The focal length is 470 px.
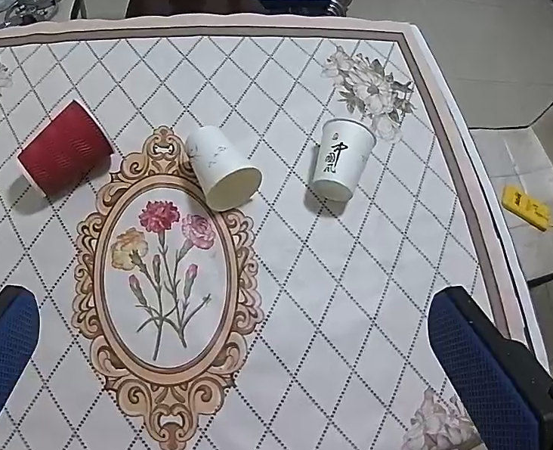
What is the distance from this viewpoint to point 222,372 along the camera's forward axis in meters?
0.489

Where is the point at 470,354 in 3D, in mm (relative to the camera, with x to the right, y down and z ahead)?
(44, 31, 98)

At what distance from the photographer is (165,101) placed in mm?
637

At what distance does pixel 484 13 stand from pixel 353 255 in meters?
2.173

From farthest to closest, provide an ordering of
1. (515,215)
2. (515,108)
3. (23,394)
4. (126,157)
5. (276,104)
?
(515,108) > (515,215) > (276,104) > (126,157) > (23,394)

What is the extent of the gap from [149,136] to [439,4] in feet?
6.716

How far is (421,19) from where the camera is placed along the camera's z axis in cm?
199.1

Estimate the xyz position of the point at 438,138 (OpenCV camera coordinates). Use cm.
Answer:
(25.2, -12.6, 68.0)

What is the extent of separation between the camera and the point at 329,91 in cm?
69.1

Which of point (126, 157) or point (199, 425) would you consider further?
point (126, 157)

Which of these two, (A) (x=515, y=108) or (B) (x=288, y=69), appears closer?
(B) (x=288, y=69)

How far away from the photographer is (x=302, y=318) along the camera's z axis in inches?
20.85

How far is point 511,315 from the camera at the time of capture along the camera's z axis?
1.846 feet

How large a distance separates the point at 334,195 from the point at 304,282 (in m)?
0.119

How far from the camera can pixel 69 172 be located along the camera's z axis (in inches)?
20.50

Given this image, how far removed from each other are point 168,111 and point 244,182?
17.7cm

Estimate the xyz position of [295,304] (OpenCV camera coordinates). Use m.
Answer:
(0.022, 0.092, 0.536)

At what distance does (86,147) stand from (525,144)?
42.47 inches

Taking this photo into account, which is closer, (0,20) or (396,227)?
(396,227)

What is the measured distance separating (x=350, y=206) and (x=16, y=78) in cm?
54.0

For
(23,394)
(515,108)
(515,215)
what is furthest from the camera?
(515,108)

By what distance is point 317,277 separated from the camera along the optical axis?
0.554 m

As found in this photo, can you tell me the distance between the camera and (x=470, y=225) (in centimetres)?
61.8
